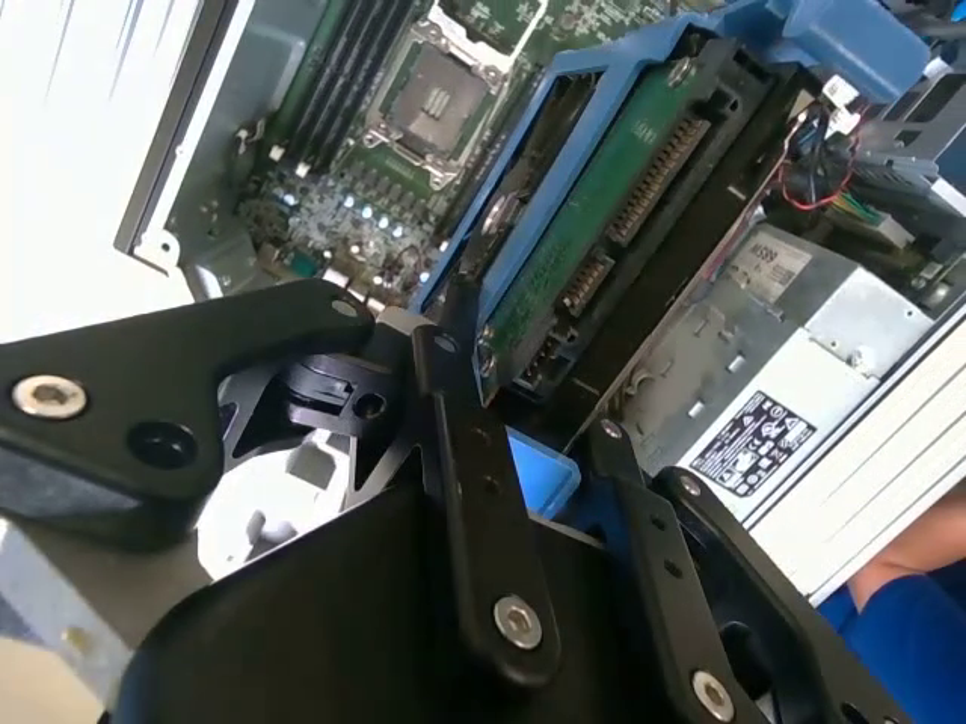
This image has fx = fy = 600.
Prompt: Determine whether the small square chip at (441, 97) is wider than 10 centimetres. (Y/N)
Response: N

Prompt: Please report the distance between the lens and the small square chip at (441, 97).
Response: 42.7 centimetres

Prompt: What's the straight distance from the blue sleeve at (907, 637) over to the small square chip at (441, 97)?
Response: 86.2 centimetres

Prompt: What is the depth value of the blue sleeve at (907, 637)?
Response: 76.1 centimetres

